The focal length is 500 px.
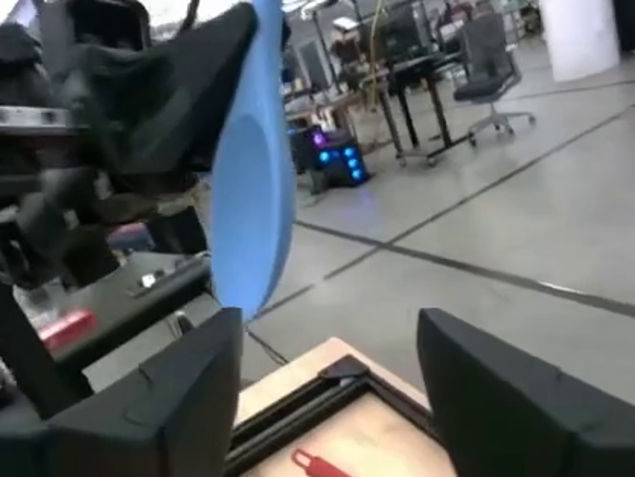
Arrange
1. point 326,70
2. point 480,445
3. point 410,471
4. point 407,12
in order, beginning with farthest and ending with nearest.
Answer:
point 326,70
point 407,12
point 410,471
point 480,445

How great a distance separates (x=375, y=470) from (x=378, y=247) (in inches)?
114.91

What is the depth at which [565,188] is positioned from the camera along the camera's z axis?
3.332m

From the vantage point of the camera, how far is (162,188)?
225mm

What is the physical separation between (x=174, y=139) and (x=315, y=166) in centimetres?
514.2

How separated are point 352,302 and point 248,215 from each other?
2.712 metres

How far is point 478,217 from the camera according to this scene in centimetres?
337.3

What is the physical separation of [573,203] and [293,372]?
2.813 metres

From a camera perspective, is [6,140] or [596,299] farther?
[596,299]

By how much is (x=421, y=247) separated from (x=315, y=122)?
255.1cm

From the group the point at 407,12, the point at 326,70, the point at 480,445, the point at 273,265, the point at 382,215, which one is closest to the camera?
the point at 480,445

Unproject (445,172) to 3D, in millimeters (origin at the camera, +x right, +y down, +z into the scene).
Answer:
(1136, -585, 4493)

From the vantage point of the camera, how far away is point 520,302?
7.676ft

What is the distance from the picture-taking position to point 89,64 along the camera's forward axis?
0.648ft

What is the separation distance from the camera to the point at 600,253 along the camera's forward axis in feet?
8.135

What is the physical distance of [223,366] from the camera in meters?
0.084

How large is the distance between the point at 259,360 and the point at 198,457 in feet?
8.642

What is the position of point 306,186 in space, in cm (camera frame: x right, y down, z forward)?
(-12.5, -57.4, 549.2)

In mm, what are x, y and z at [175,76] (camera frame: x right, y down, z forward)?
(-57, -64, 193)

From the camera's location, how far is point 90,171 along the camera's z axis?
0.721ft

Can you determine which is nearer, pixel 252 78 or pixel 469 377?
pixel 469 377

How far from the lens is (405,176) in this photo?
15.843 ft

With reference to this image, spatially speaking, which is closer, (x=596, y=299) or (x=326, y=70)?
(x=596, y=299)
